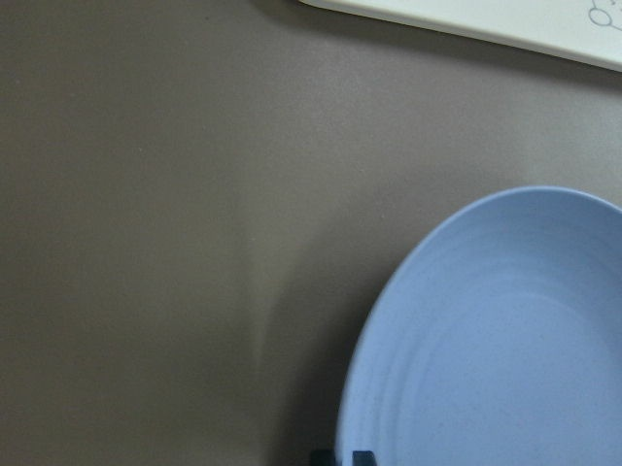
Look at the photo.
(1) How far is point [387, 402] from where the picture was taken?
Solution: 179 millimetres
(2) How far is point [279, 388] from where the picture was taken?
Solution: 181 millimetres
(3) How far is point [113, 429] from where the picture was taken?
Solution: 160 millimetres
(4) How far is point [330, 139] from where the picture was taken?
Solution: 209 millimetres
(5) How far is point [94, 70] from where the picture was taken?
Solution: 181 millimetres
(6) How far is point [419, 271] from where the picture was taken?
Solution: 188 millimetres
